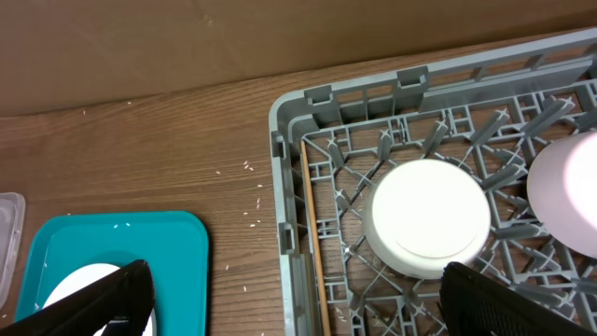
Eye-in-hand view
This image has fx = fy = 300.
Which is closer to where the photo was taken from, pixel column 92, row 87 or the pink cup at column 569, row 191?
The pink cup at column 569, row 191, it seems.
